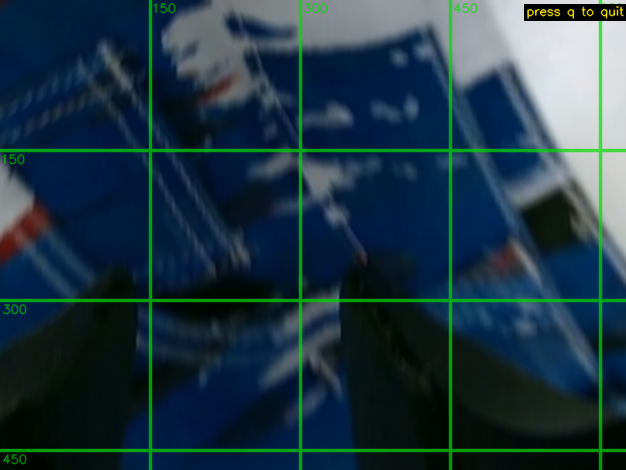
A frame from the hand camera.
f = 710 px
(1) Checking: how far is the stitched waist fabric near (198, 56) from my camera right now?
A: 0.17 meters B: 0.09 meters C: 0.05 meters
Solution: A
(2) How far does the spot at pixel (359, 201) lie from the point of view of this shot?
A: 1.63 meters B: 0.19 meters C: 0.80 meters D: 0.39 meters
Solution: B
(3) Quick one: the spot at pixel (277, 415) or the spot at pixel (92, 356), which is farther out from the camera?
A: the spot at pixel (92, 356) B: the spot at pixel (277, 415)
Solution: B
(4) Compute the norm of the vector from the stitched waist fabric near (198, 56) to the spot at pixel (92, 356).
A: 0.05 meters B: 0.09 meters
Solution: B
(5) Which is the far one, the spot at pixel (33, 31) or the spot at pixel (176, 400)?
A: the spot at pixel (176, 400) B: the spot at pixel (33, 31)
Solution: A
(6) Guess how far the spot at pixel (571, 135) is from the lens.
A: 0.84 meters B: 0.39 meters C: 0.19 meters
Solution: C
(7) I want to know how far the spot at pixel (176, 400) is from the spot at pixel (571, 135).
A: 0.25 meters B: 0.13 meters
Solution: B
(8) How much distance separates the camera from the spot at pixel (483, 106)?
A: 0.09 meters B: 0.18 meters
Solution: B
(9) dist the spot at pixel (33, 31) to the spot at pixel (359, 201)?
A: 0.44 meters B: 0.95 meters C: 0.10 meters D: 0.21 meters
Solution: C
